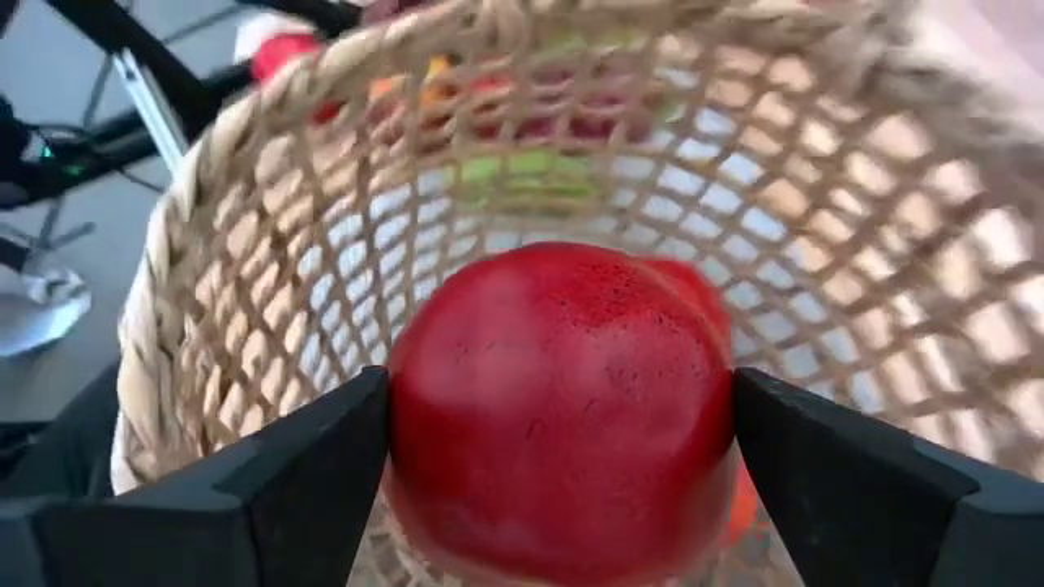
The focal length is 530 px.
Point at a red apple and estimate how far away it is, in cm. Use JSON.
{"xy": [563, 406], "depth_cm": 9.0}
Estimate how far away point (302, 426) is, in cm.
7.7
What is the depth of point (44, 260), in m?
2.061
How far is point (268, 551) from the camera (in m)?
0.063
